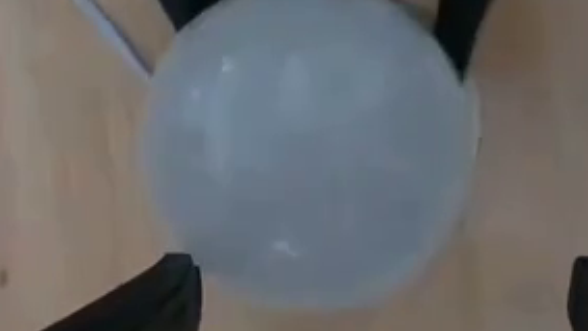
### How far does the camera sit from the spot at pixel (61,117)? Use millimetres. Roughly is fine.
approximately 275 mm

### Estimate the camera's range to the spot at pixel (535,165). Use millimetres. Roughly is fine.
approximately 243 mm

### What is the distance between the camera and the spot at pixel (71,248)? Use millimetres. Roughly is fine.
approximately 268 mm

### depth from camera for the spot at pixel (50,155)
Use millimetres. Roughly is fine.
approximately 274 mm

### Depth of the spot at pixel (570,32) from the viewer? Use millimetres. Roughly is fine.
approximately 245 mm

